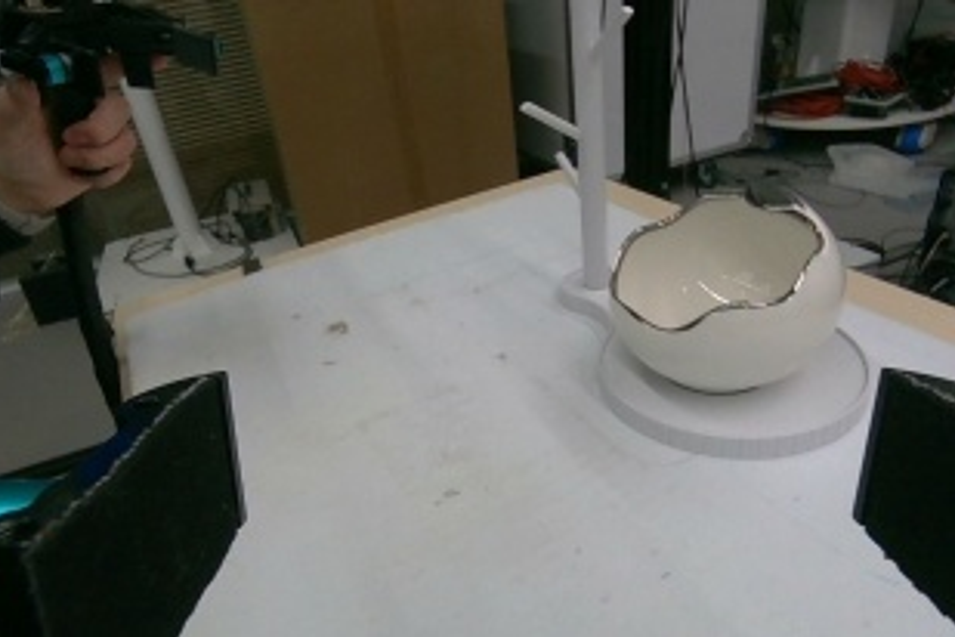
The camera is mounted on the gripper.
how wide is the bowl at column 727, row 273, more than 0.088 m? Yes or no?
yes
